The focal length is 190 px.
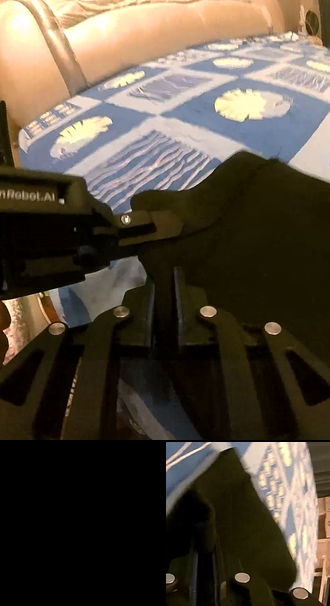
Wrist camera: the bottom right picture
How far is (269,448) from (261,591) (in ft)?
1.22

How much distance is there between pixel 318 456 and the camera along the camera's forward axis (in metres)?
2.92

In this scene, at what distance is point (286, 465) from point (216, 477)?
0.44 metres

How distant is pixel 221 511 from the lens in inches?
6.74

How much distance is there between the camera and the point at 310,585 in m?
1.20

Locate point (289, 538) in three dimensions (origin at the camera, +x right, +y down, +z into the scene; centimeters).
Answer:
(12.0, 4.3, 52.8)

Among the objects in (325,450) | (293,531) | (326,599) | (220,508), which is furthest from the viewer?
(325,450)

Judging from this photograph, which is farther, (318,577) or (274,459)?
(318,577)

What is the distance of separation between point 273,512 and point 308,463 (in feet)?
3.84

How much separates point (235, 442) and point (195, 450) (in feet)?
0.32

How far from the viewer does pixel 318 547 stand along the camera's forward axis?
2695 mm

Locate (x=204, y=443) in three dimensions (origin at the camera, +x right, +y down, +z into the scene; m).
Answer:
(-0.042, -0.080, 0.172)

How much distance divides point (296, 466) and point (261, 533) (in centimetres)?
60.9

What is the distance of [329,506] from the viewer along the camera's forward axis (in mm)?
3115

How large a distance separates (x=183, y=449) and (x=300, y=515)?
0.65 meters

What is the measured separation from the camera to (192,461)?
155 millimetres

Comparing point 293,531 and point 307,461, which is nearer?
point 293,531

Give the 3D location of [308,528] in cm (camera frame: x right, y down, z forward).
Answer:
(33.0, 3.5, 99.3)

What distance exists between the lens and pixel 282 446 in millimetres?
542

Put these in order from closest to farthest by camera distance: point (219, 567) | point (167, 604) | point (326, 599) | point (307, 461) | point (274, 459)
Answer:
1. point (167, 604)
2. point (219, 567)
3. point (274, 459)
4. point (307, 461)
5. point (326, 599)

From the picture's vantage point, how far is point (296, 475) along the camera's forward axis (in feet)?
2.37

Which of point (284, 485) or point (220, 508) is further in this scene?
point (284, 485)

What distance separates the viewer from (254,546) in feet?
0.67
